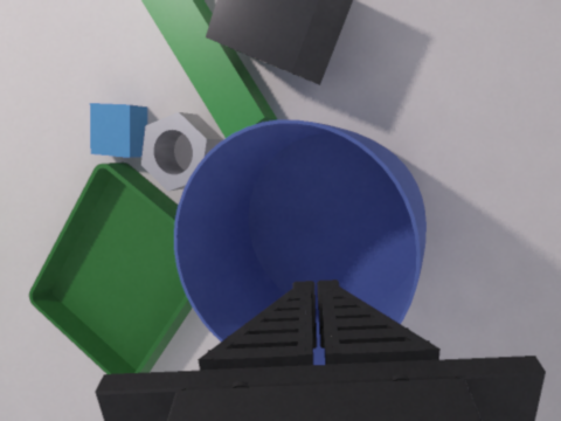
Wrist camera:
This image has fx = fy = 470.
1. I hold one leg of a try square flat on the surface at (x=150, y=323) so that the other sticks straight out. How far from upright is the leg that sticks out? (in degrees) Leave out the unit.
0
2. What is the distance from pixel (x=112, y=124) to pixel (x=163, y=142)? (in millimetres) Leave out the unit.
32
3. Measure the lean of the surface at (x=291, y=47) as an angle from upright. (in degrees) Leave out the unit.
90
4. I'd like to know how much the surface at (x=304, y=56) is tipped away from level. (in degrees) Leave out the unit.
89
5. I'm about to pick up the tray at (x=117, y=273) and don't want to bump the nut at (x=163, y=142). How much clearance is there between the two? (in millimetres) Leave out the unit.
12
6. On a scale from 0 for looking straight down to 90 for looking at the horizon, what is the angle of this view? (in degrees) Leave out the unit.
22
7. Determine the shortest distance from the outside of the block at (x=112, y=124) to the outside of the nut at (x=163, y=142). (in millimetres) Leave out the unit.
11
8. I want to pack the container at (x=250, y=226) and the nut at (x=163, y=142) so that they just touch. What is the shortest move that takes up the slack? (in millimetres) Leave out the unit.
24
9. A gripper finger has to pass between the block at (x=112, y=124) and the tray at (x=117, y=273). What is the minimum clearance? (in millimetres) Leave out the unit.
4
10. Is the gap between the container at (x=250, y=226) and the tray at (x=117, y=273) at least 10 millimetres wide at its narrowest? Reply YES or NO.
YES
